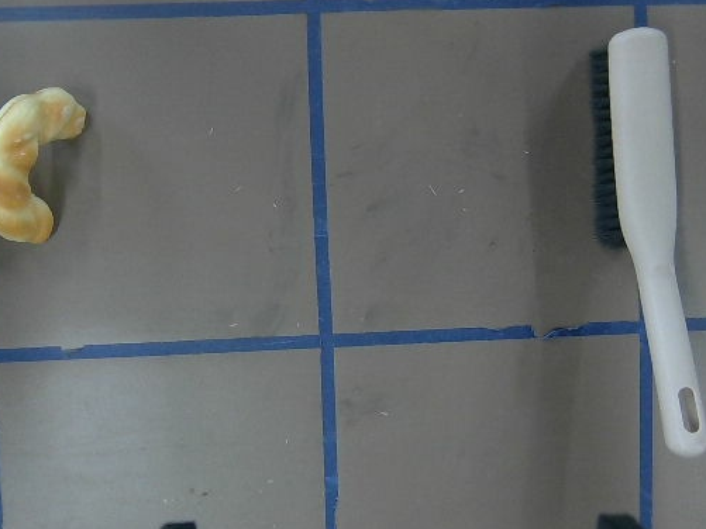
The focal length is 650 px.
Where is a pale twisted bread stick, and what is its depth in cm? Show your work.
Position in the image: (41, 117)
Edge pixels: (1, 234), (45, 88)
Apparent span = √((45 - 1)² + (234 - 88)²) = 152 px
True span ≈ 9.9 cm
Depth = focal length × true span / apparent span = 650 × 9.9 / 152 = 42.3 cm
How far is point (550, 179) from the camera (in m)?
0.475
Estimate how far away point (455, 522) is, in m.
0.492
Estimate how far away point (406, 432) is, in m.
0.485
